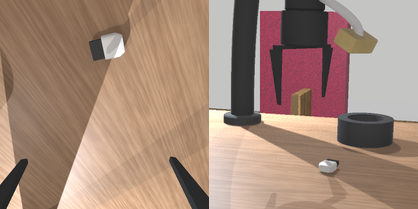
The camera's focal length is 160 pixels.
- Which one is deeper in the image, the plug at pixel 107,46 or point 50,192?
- point 50,192
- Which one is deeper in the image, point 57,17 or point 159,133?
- point 159,133
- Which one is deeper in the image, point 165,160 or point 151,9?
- point 165,160
